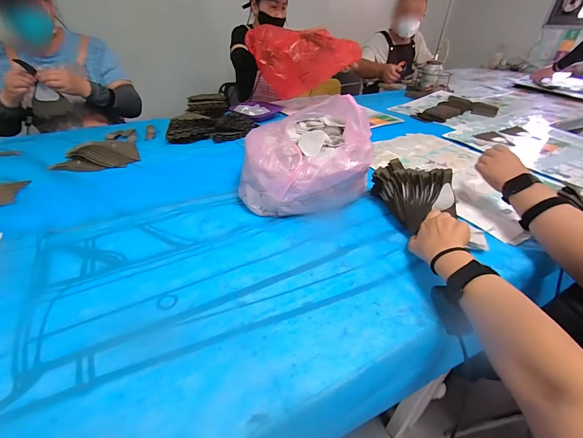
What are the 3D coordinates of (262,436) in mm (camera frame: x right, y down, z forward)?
(-32, 235, 309)

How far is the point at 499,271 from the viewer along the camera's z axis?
0.504 m

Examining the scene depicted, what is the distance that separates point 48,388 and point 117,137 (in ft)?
2.878

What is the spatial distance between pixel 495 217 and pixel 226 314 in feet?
1.948

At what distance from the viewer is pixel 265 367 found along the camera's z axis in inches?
14.23

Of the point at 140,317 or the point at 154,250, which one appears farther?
the point at 154,250

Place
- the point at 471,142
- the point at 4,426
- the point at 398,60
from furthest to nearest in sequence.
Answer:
the point at 398,60
the point at 471,142
the point at 4,426

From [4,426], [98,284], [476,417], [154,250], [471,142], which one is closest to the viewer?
[4,426]

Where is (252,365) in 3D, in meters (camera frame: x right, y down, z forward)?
(-0.050, 0.187, 0.364)

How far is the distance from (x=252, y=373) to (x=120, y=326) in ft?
0.688

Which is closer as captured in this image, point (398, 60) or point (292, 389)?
point (292, 389)

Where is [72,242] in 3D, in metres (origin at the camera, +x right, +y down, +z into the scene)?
(-0.436, 0.047, 0.566)

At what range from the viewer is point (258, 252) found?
1.749 feet

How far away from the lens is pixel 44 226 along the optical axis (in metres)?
0.608

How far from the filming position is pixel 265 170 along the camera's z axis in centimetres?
57.6

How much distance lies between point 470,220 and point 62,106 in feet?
4.968

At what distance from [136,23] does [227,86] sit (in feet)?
1.936

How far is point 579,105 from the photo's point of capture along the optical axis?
1.276 meters

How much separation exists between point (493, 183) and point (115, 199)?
0.870 m

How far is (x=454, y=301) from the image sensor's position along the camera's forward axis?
39.3cm

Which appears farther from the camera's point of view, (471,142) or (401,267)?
(471,142)

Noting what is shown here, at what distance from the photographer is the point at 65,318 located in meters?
0.423

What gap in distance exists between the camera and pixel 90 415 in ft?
1.046
